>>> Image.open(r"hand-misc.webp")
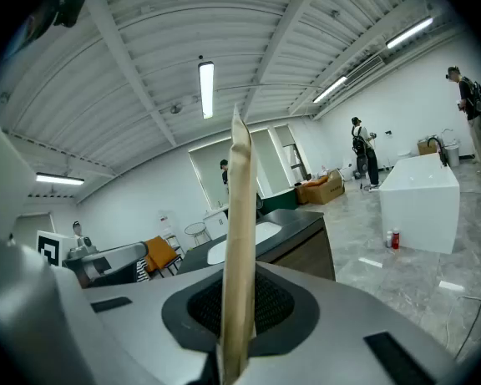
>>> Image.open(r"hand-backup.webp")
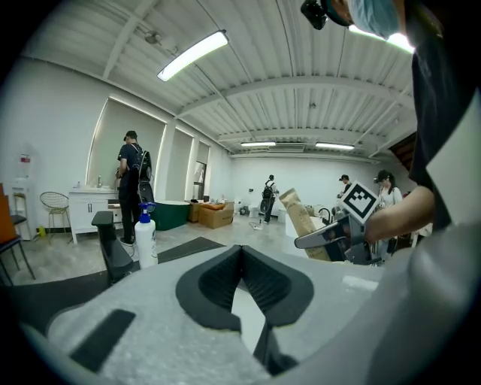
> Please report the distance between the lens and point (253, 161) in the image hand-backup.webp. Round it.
About 16 feet from the camera.
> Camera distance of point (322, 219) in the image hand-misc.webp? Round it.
Its depth is about 2 feet.
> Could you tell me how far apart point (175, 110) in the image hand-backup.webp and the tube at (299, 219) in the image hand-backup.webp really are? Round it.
~12 feet
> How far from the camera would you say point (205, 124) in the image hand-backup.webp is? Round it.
11 feet, roughly.
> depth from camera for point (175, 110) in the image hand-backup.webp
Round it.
8 feet, roughly.
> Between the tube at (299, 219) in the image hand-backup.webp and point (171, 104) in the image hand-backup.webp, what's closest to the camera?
The tube at (299, 219) in the image hand-backup.webp sits closer.
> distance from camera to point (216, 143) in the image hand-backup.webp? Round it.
Estimated at 14 feet.
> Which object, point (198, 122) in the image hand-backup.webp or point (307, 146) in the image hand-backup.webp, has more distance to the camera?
Probably point (307, 146) in the image hand-backup.webp.
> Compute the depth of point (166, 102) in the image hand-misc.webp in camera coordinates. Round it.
Depth: 6 feet.
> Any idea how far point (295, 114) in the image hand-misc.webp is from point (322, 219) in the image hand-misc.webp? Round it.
Best guess: 15 feet.
